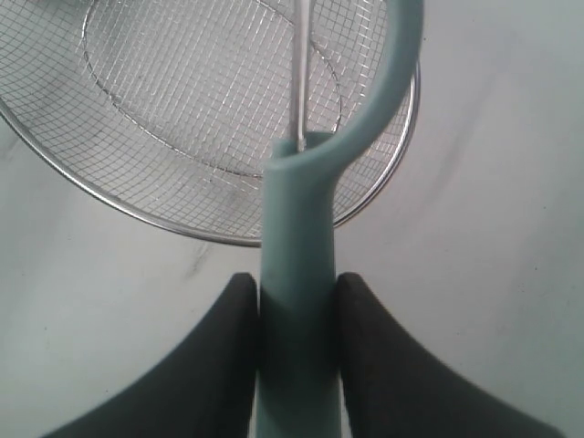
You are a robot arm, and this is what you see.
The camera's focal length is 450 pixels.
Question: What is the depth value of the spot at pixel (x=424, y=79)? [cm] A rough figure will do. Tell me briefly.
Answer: Close to 32 centimeters.

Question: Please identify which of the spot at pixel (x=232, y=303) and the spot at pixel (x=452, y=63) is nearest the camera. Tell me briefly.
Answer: Going with the spot at pixel (x=232, y=303).

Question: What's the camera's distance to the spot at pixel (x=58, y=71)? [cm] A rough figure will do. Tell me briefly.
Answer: I'd say 35 centimeters.

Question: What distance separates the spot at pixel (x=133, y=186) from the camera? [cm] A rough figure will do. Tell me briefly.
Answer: About 34 centimeters from the camera.

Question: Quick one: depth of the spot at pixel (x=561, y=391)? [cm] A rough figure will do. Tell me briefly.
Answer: About 31 centimeters from the camera.

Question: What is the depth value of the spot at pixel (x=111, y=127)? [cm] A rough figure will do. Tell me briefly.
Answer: It's about 35 centimeters away.

